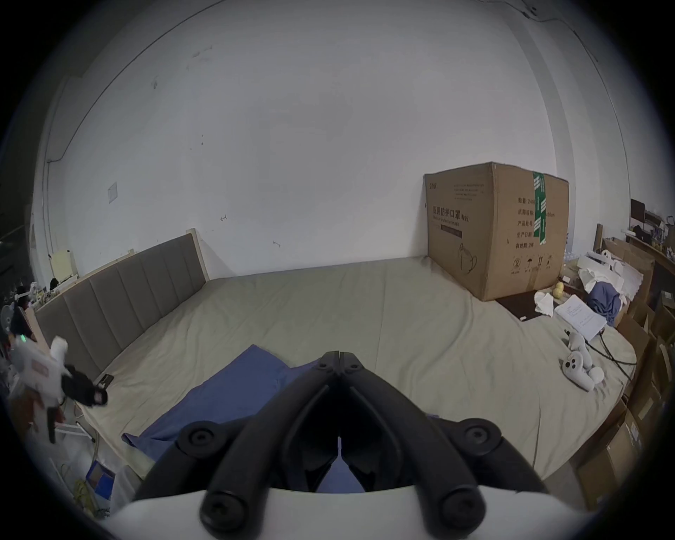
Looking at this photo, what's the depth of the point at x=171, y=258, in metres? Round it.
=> 0.89 metres
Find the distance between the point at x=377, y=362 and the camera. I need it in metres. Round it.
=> 0.44 metres
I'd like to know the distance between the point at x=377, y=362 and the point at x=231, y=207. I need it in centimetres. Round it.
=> 117 centimetres
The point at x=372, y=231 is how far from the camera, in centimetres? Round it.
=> 114 centimetres
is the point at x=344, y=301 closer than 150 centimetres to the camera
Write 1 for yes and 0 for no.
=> 1
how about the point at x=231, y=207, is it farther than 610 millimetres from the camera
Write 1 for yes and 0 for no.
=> 1
